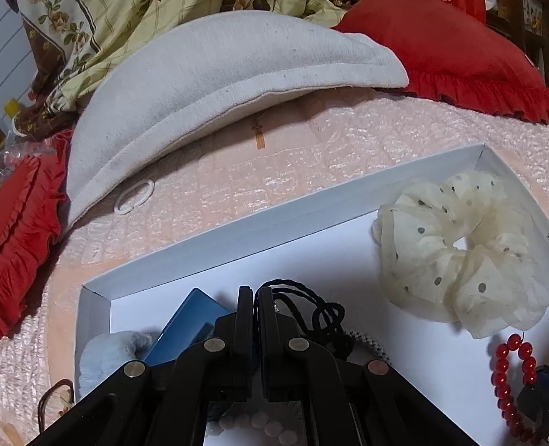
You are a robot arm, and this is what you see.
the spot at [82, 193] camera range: 8.3 in
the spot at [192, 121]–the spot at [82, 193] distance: 5.5 in
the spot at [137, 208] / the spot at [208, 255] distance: 4.9 in
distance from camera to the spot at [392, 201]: 6.5 in
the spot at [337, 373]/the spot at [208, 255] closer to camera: The spot at [337, 373]
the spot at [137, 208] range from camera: 9.2 in
